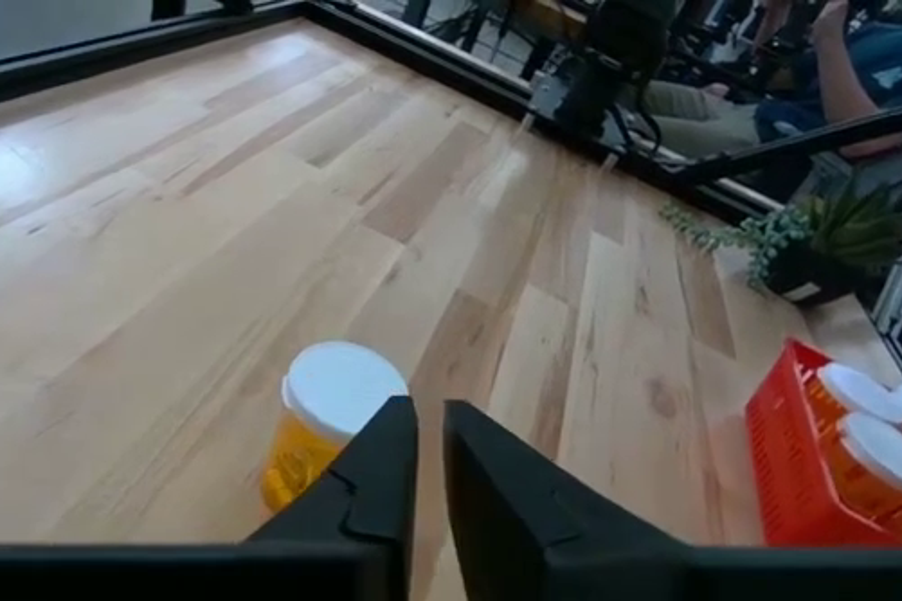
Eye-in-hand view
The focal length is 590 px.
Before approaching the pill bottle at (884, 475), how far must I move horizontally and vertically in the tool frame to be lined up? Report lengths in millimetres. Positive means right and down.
[233, 107]

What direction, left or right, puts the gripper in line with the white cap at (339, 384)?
left

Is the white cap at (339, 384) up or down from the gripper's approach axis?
down

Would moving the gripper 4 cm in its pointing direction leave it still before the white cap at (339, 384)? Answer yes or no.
yes

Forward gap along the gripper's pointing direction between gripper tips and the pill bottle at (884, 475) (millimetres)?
143

